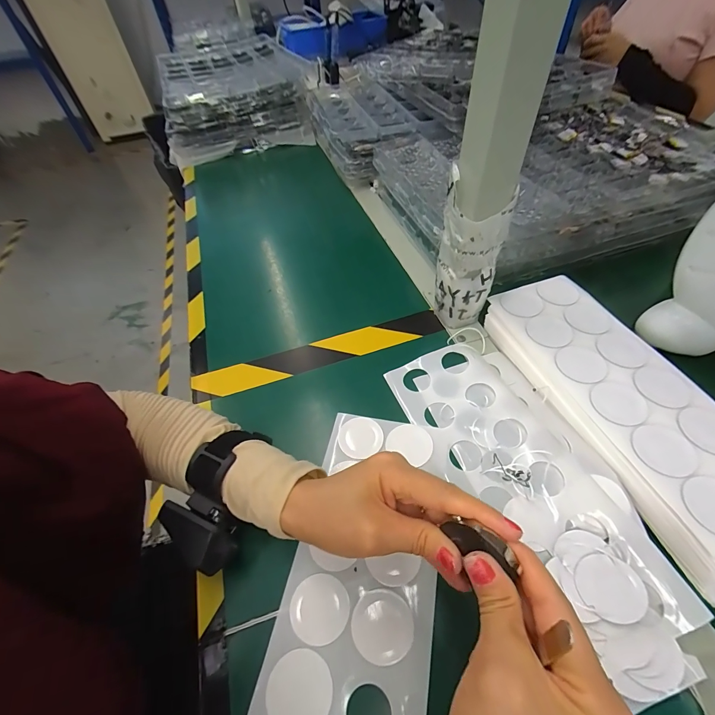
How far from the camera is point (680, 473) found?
0.256m

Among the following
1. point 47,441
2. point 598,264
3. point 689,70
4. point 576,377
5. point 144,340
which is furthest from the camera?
point 144,340

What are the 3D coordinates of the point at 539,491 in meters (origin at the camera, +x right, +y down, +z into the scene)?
(0.152, 0.112, 0.281)

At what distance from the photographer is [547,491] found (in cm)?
28.0

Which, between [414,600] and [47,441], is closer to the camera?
[47,441]

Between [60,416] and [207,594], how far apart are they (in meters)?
0.165

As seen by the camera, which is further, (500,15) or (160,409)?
(160,409)

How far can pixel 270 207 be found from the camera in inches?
34.27

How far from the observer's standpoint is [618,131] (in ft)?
1.789

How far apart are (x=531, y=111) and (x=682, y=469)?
11.34 inches

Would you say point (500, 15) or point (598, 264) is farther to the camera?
point (598, 264)

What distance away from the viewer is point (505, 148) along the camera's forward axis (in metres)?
0.263

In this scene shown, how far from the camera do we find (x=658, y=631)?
21.8cm

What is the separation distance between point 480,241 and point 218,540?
326mm

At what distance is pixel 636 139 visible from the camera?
521 millimetres

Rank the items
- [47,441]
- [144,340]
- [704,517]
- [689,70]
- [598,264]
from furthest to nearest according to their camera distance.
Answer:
[144,340] → [689,70] → [598,264] → [704,517] → [47,441]

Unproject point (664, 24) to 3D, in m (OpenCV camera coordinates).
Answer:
(0.793, -0.858, 0.914)

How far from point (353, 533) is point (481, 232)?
0.266 metres

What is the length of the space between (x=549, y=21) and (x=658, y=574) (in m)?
0.371

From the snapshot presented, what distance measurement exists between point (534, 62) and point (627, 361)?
0.257 m

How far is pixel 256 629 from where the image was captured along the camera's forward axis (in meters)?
0.241

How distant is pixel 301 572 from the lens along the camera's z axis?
0.259 meters

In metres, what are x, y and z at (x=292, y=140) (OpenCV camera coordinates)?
(-0.151, -0.501, 0.815)
